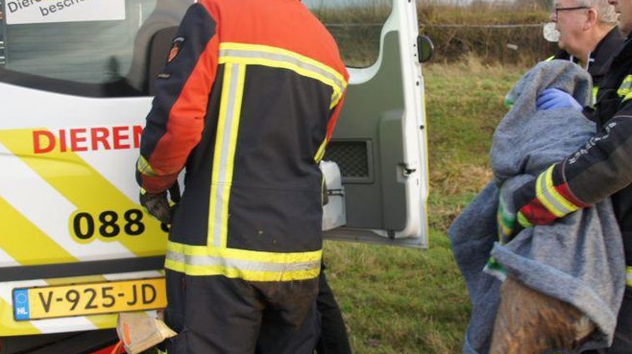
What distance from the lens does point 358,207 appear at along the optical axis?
3705 millimetres

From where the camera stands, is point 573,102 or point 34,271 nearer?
point 573,102

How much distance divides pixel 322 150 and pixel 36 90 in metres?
1.03

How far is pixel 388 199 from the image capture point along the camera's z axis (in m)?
3.57

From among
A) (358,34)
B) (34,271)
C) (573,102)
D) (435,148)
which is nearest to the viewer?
(573,102)

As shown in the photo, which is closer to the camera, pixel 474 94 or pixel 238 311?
pixel 238 311

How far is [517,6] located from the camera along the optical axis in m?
16.0

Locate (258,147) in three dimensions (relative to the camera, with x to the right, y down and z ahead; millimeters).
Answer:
(-173, -91, 2551)

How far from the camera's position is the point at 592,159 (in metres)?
2.12

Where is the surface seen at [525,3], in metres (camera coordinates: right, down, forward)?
(4.14, -3.43, 15.95)

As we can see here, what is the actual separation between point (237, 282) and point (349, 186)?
1.22 m

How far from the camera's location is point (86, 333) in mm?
3254

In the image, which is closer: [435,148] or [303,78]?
[303,78]

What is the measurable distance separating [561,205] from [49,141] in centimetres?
179

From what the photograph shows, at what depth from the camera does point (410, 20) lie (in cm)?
338

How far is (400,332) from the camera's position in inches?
178

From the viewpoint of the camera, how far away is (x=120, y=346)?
10.3 ft

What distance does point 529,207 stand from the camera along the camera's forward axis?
226 centimetres

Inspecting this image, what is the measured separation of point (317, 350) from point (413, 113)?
1199 mm

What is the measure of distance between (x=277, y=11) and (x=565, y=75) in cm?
93

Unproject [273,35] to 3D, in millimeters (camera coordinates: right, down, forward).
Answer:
(-130, -433, 2548)

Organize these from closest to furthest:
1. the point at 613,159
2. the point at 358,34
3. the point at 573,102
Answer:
the point at 613,159 → the point at 573,102 → the point at 358,34

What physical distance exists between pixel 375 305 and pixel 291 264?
8.16ft
